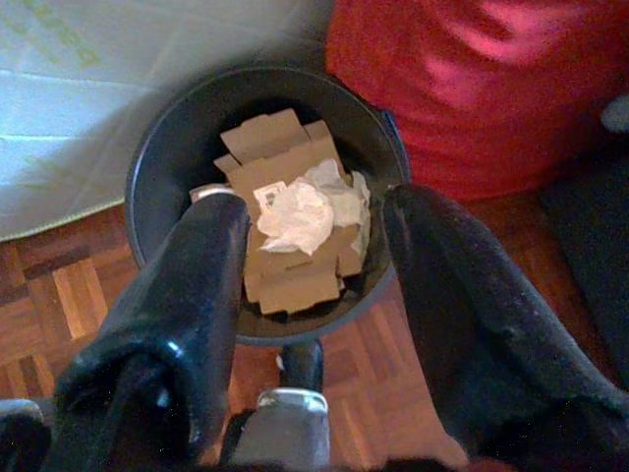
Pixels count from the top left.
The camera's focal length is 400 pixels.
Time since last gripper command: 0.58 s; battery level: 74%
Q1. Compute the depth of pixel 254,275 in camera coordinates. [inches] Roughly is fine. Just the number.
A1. 18

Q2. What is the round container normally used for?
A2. It is normally used for holding rubbish.

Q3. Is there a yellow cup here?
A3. No, there isn't one.

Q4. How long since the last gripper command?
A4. 0.58 s

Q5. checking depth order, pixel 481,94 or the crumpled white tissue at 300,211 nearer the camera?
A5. pixel 481,94

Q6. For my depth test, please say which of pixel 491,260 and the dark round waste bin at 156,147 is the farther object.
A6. dark round waste bin at 156,147

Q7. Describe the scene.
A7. A dark round bin stands on a wooden parquet floor, with flattened brown cardboard and crumpled pale paper inside. Two dark gripper fingers reach over it from below. Something red is at the upper right, and a pale quilted-looking surface is at the upper left.

